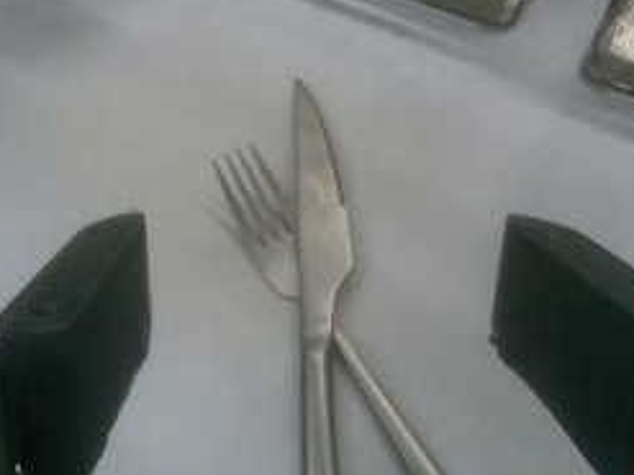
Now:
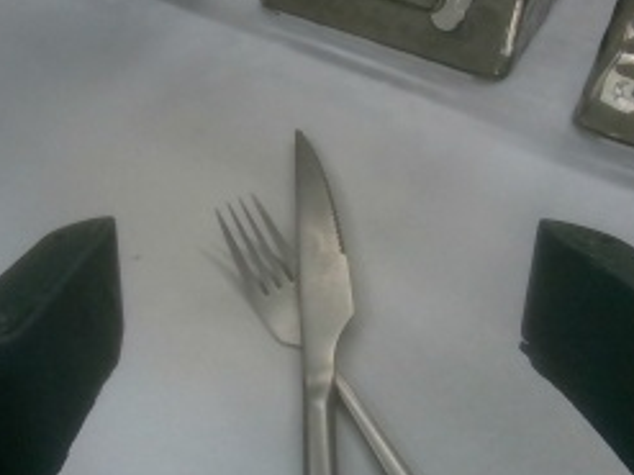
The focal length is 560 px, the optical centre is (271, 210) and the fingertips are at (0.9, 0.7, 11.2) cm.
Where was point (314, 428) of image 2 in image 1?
[311, 379]
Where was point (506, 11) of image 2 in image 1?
out of view
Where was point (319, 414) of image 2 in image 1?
[317, 366]
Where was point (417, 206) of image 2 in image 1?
[417, 158]
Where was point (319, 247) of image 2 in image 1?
[318, 200]
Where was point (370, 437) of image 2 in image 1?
[368, 388]
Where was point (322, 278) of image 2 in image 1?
[320, 231]
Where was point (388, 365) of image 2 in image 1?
[386, 318]
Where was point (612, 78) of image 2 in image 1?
[623, 26]
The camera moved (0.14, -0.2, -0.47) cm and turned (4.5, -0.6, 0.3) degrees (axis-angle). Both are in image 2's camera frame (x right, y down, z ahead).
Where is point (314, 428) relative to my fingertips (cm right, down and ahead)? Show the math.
In image 1: (311, 379)
Lens distortion: small
Corrected for the turn = (311, 379) rotated by (-4.5, 0.6, -0.3) degrees = (319, 428)
Parallax in x = 319 - 314 = 5 px, too small to triangulate
Depth by eye ~ 18.7 cm
Right of the camera = (x - centre x) * depth / focal length = (314 - 271) * 18.7 / 560 = 1.4 cm
Down from the camera = (y - centre y) * depth / focal length = (428 - 210) * 18.7 / 560 = 7.3 cm
Offset = (right, down, depth) - fingertips = (1.4, 7.3, 18.7) - (0.9, 0.7, 11.2) = (0.5, 6.6, 7.5) cm
Between the fingers? no
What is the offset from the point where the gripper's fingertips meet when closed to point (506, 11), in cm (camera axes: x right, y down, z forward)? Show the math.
In image 1: out of view, so can't triangulate
Depth by eye ~ 23.7 cm
Right of the camera ~ 10.1 cm
Down from the camera ~ -8.5 cm
Offset = (right, down, depth) - fingertips = (10.1, -8.5, 23.7) - (0.9, 0.7, 11.2) = (9.2, -9.2, 12.5) cm
Between the fingers? no
